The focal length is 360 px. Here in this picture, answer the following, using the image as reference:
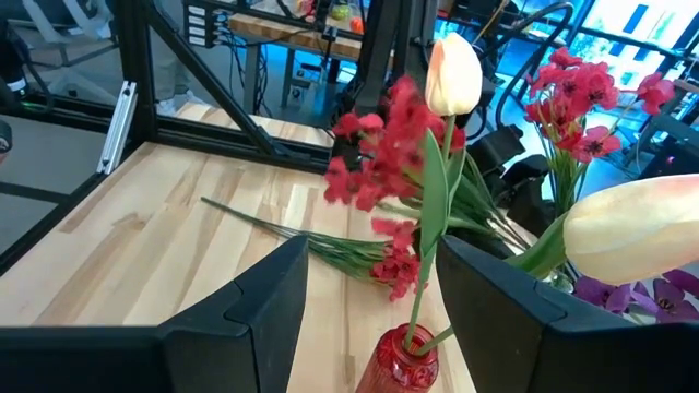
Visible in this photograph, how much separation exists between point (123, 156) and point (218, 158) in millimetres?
148

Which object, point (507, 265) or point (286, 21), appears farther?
point (286, 21)

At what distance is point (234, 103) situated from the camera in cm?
59.7

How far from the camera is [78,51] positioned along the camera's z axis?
2337 mm

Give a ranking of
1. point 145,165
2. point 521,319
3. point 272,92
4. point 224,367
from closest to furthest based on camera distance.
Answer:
point 224,367
point 521,319
point 145,165
point 272,92

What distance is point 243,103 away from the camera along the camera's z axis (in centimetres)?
171.4

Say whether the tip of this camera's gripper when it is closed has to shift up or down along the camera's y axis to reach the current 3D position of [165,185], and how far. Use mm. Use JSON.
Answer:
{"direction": "up", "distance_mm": 30}

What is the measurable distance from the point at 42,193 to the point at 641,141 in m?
4.19

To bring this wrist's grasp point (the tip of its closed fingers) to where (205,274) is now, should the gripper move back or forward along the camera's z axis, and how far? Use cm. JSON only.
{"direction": "forward", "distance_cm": 32.0}

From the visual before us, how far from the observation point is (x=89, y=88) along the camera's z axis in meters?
2.23

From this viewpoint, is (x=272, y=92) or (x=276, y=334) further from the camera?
(x=272, y=92)

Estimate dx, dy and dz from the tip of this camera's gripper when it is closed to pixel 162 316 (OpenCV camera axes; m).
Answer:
(-0.209, 0.113, 0.266)

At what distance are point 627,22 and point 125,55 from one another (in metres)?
4.74

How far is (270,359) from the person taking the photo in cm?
6.7

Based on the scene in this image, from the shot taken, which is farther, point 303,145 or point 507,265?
point 303,145

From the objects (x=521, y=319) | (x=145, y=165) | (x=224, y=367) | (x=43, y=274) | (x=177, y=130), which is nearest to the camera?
(x=224, y=367)

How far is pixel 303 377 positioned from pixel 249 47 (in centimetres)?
154.7

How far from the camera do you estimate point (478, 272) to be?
0.264ft

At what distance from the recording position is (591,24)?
3.71 metres

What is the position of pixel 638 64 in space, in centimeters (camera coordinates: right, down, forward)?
(306.9, -134.7, 369.9)

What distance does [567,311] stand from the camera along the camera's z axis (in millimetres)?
62

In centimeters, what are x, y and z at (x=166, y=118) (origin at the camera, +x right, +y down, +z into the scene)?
(-33.9, -13.9, 66.0)

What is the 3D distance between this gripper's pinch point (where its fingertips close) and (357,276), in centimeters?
37.6

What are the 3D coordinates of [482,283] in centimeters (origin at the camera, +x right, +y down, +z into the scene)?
(3.0, 2.0, 7.9)

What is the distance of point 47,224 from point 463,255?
1.754 feet

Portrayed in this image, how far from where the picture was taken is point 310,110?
2725 mm

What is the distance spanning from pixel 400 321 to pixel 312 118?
2.32m
